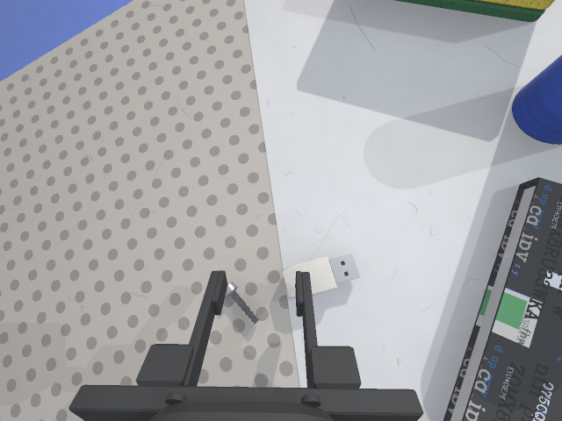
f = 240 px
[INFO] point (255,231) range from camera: 13.8cm
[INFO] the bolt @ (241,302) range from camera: 12.7cm
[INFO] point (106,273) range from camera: 14.8cm
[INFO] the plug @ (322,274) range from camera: 11.7cm
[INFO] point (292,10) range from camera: 16.3cm
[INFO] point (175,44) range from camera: 17.5cm
